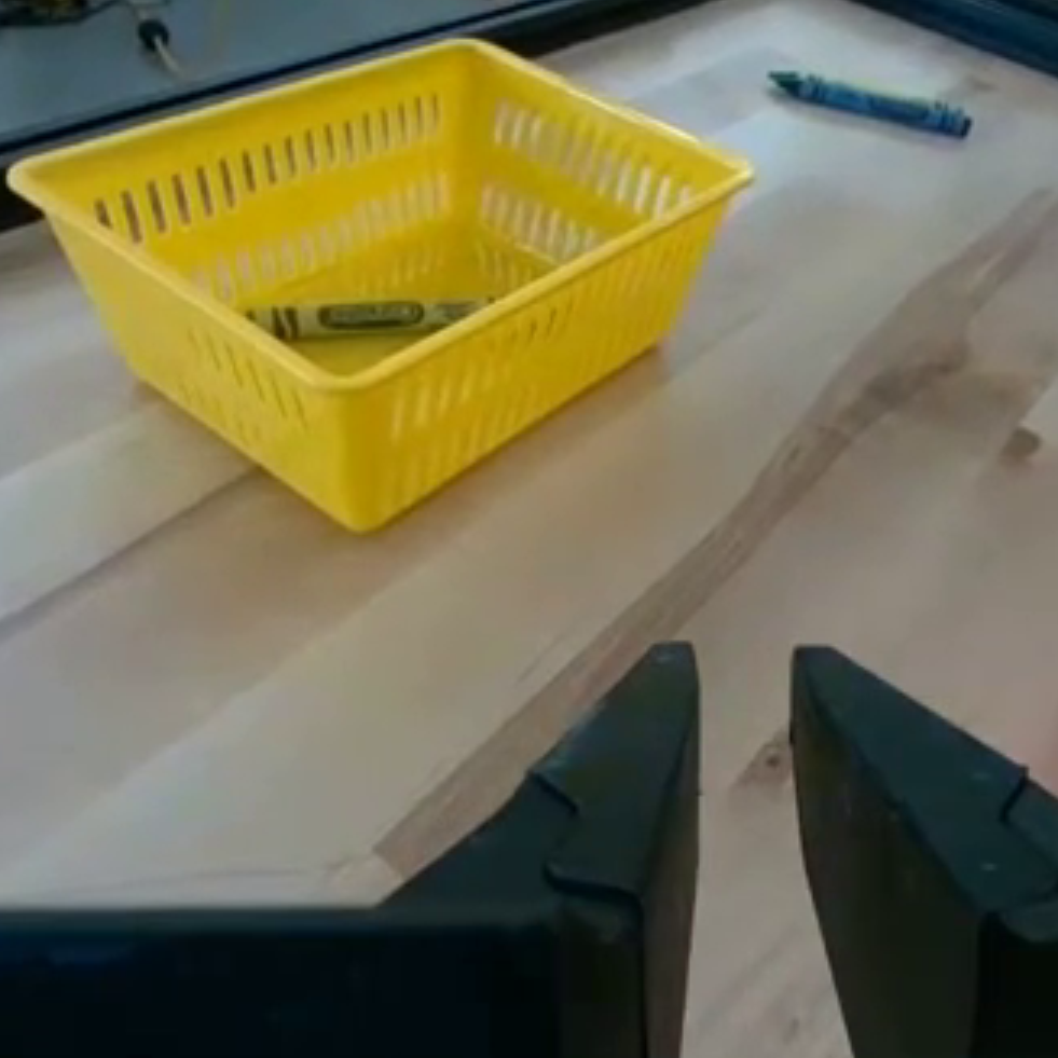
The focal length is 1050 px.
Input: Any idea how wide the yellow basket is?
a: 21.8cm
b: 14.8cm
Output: b: 14.8cm
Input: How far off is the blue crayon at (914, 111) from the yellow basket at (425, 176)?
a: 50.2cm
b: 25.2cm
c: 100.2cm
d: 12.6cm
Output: b: 25.2cm
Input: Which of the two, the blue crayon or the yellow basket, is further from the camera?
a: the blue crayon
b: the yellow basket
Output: a: the blue crayon
